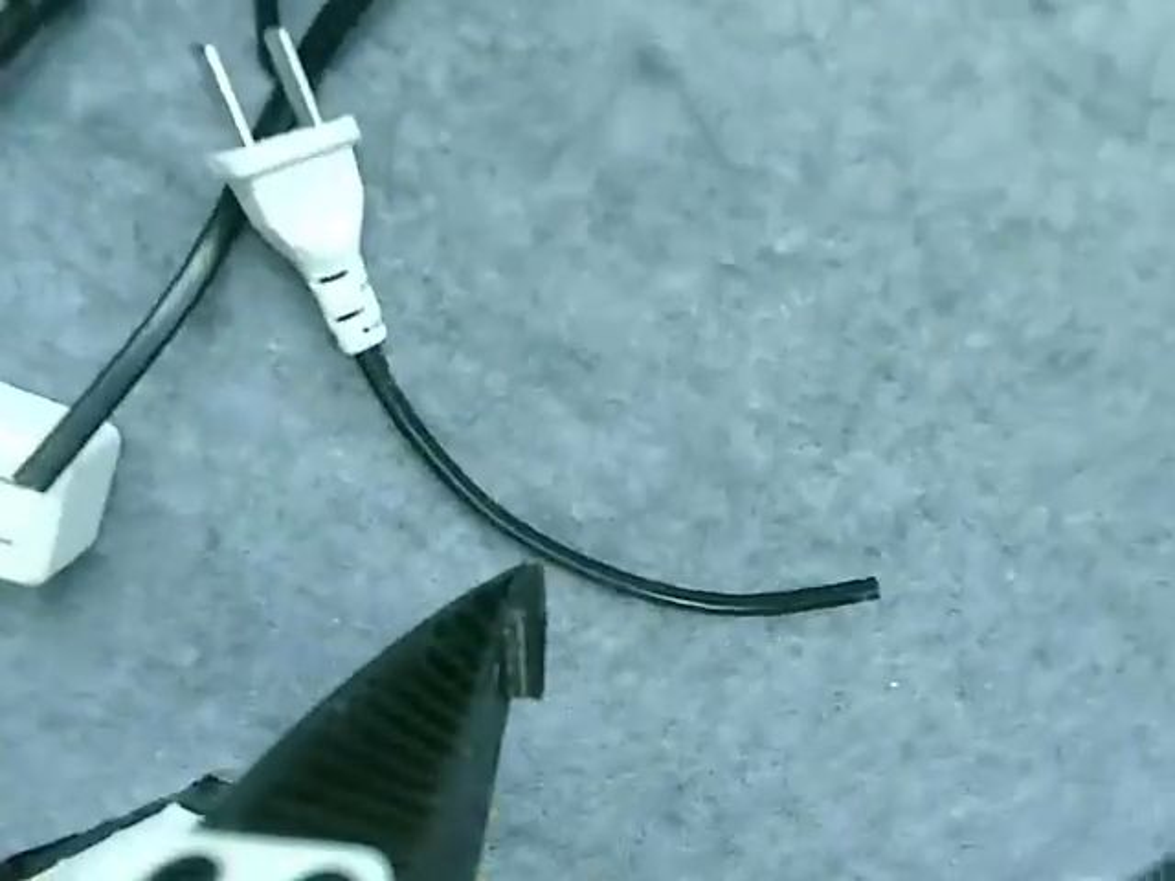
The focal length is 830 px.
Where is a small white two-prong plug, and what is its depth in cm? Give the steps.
Pixel: (296, 182)
Edges: (252, 223), (353, 151)
Size in pixels = sqrt((353 - 252)**2 + (223 - 151)**2) = 124 px
Real size ~ 2.0 cm
Depth = focal length * real size / size in pixels = 830 * 2.0 / 124 = 13.4 cm
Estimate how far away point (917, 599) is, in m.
0.182
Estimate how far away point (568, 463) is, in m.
0.167
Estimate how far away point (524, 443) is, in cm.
16.5
